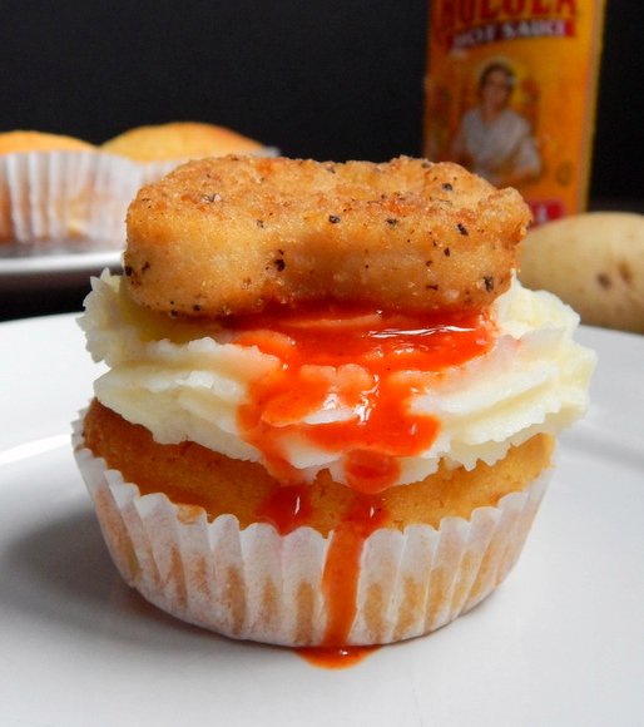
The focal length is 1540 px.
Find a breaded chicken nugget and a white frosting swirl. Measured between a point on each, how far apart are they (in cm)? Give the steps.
Breaded chicken nugget: at (321, 236), depth: about 22.1 cm
White frosting swirl: at (223, 376), depth: about 21.7 cm
Difference across the image: about 2.4 cm
Depth difference = 22.1 - 21.7 = 0.4 cm
Straight-line distance = sqrt(difference across the image^2 + depth difference^2) = sqrt(2.4^2 + 0.4^2) = 2.4 cm
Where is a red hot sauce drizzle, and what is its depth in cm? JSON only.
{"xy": [362, 439], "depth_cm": 21.3}
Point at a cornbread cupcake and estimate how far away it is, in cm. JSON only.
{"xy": [322, 397], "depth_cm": 21.4}
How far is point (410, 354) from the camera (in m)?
0.221
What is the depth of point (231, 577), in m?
0.226
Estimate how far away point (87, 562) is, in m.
0.249
